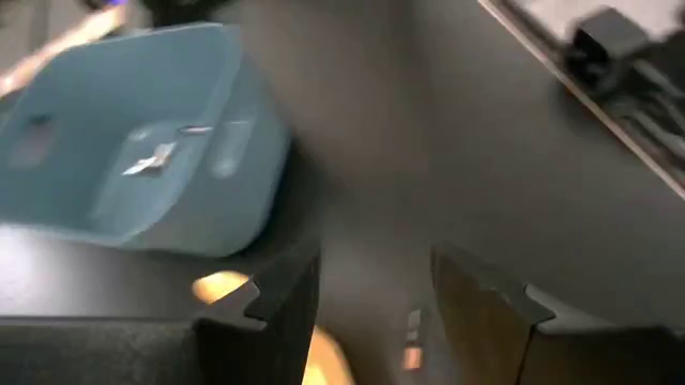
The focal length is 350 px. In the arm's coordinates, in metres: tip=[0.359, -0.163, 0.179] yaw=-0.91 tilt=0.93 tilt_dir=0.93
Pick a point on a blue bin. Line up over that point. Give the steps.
Blue bin: at (146, 137)
Spot straight below the gripper: (445, 339)
Gap right in the image ≈ -0.325 m
Gap up in the image ≈ 0.248 m
Image right, in the arm's axes = (cos(yaw), sin(yaw)) = (cos(-0.91), sin(-0.91)) = (0.614, -0.790)
Image up, in the arm's axes = (-sin(yaw), cos(yaw)) = (0.790, 0.614)
Move = gap right · image right + gap up · image up = -0.325 · (0.614, -0.790) + 0.248 · (0.790, 0.614) = (-0.004, 0.409) m
Target = tip + move = (0.359, -0.163) + (-0.004, 0.409) = (0.355, 0.246) m
Distance to move = √((-0.004)² + 0.409²) = 0.409 m
Already lined up (within 0.02 m)? 0.409 ≥ 0.02, so no
